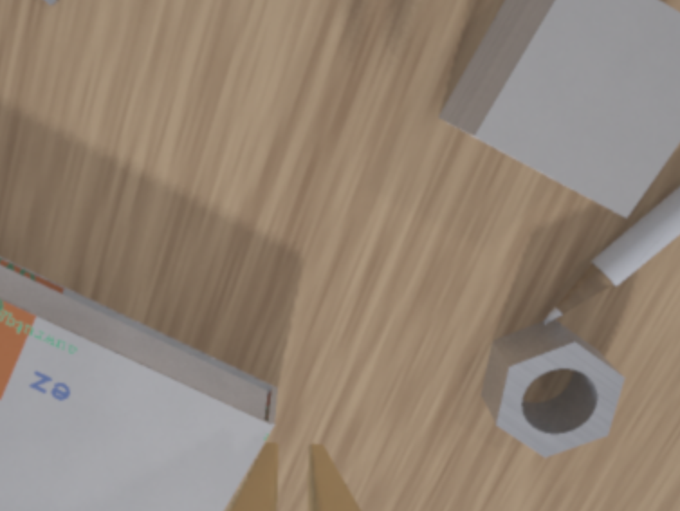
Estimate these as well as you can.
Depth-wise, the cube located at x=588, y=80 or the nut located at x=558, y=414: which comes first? the cube
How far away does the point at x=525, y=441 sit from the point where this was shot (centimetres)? 18.6 centimeters
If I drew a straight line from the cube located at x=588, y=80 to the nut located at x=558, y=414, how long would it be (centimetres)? 10.3 centimeters
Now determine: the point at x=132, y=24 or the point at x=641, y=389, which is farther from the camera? the point at x=641, y=389
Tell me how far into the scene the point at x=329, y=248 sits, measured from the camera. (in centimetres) 18.3 centimeters
